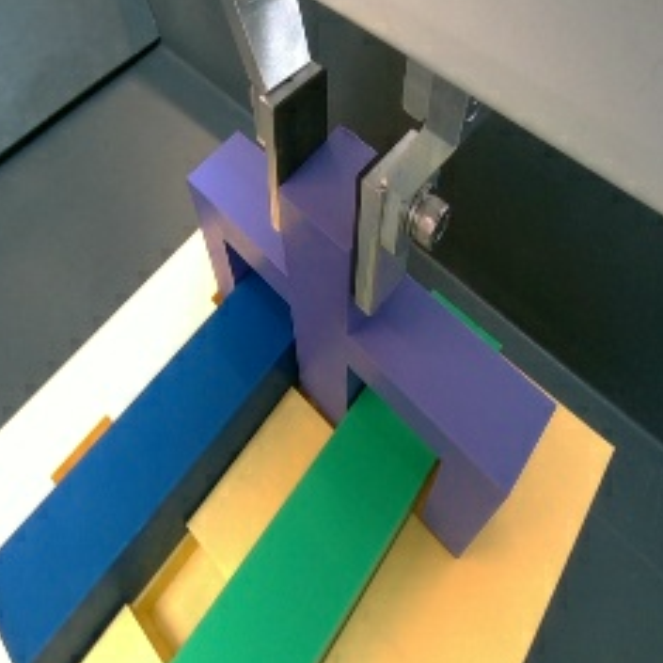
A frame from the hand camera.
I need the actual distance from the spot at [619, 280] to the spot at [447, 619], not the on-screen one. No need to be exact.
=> 7 inches.
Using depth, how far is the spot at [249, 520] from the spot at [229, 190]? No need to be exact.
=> 4 inches.
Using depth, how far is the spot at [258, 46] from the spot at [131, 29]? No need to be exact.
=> 15 inches.
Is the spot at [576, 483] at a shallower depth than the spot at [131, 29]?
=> Yes.
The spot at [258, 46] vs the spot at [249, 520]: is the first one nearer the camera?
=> Yes.
